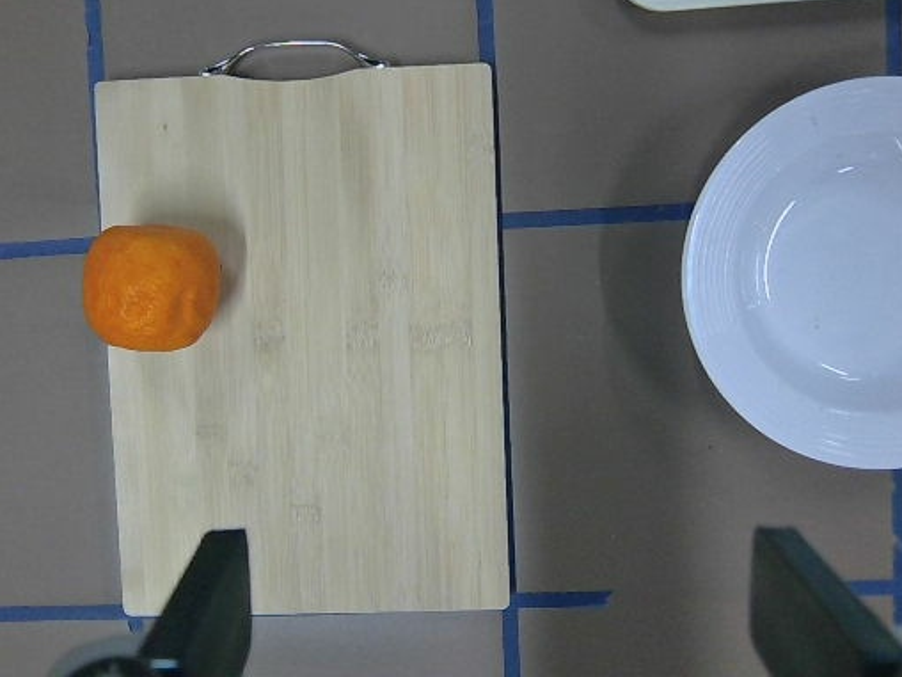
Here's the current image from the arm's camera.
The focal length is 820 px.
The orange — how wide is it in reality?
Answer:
0.070 meters
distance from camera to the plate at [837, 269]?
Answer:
0.492 meters
